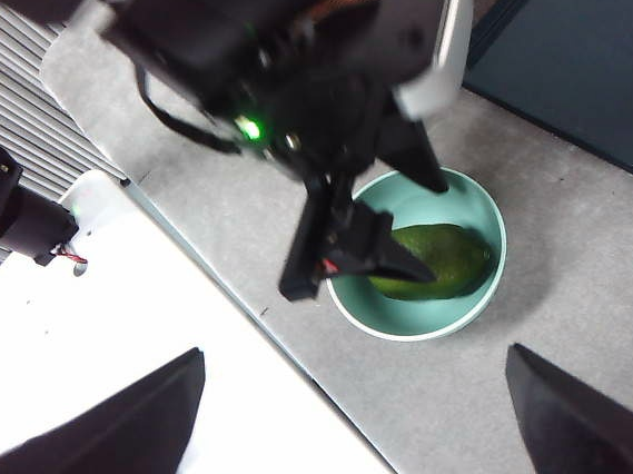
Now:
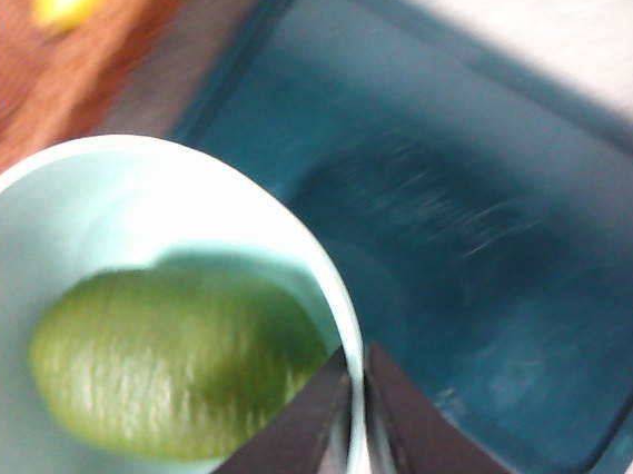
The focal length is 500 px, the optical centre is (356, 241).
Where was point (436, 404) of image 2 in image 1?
out of view
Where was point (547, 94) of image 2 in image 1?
out of view
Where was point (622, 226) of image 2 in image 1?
out of view
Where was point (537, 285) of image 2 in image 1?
out of view
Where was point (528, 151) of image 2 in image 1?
out of view
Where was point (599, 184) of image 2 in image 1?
out of view
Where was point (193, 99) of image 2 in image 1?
[486, 16]
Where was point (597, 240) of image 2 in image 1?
out of view
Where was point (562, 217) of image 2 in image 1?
out of view
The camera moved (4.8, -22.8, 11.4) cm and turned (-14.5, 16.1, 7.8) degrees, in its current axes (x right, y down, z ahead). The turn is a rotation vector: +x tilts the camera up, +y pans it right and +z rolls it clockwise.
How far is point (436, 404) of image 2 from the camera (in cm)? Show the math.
Same point in image 1: out of view, so can't triangulate
Depth ~ 23.4 cm
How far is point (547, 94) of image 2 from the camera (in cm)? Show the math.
Same point in image 1: out of view, so can't triangulate
Depth ~ 23.9 cm
